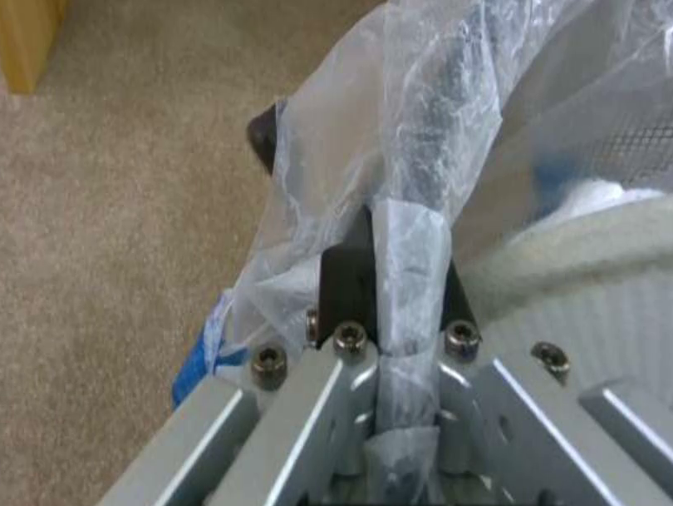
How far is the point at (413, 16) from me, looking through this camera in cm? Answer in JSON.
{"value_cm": 12.2}

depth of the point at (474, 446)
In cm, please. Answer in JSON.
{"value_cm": 9.5}

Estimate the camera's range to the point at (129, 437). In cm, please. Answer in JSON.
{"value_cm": 36.5}

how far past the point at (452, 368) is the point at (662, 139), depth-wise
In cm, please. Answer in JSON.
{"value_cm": 5.7}

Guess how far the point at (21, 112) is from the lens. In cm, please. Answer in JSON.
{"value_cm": 49.9}

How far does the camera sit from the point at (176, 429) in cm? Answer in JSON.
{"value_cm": 7.9}

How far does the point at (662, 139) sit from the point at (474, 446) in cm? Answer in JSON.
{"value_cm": 13.1}

